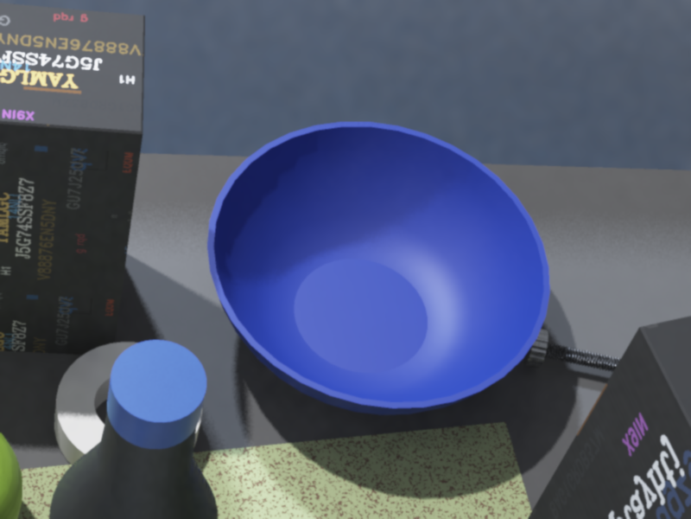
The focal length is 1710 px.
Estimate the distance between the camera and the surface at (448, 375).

81.9 centimetres.

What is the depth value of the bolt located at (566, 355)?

84.1 centimetres.

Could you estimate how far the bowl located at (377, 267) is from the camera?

86.1 centimetres.

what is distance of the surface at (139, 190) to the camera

86.7 centimetres.

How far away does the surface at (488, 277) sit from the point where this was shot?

84.7 centimetres.

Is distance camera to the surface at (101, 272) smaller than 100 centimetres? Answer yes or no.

Yes.

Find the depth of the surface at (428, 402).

76.1 centimetres.

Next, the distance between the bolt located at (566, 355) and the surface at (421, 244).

9.2 centimetres.

